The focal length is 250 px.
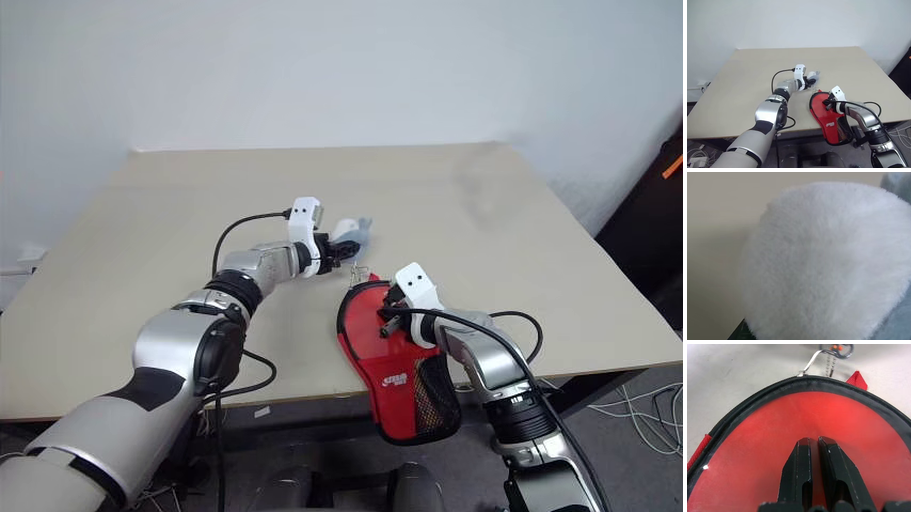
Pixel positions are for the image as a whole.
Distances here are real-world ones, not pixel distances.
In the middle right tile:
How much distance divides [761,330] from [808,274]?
2.1 centimetres

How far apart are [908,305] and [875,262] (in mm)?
14

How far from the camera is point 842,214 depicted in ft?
0.22

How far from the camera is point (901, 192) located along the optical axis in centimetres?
9.4

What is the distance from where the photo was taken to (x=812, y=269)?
0.203ft

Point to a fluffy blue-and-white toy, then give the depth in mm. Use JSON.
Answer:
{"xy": [841, 283], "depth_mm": 59}

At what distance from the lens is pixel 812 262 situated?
6.2cm

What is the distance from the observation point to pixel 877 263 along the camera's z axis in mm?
61

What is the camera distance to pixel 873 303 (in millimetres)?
58

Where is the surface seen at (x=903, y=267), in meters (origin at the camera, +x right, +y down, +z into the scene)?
(0.026, 0.003, 0.062)

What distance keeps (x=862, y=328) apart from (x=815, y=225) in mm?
29

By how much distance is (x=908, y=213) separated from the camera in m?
0.07

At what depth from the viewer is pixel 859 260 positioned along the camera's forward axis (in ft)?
0.20

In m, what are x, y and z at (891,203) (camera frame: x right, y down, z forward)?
(0.027, -0.015, 0.074)
